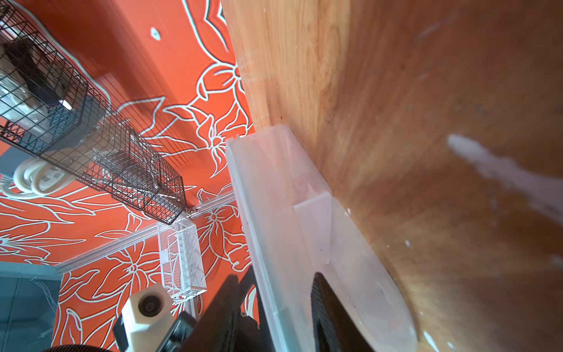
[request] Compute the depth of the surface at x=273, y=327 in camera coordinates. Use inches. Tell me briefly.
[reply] The range from the camera to the surface at x=273, y=327 is 3.9 in.
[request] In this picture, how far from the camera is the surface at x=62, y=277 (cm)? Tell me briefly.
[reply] The surface at x=62, y=277 has a depth from the camera of 80.7 cm.
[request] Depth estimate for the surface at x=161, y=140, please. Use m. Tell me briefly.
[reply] The surface at x=161, y=140 is at a depth of 0.553 m.
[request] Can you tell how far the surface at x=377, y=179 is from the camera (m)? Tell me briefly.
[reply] The camera is separated from the surface at x=377, y=179 by 0.086 m.
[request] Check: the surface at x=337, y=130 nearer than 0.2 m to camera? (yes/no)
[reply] yes
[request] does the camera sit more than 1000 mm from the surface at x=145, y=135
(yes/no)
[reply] no
